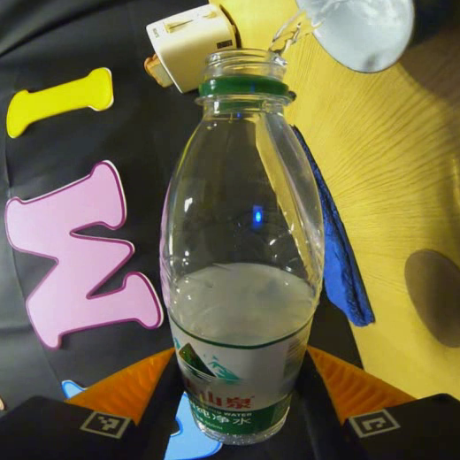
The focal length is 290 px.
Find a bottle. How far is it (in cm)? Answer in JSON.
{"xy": [242, 217], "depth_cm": 8.4}
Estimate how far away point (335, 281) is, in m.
0.357
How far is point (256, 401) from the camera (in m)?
0.101
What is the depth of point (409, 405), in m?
0.063
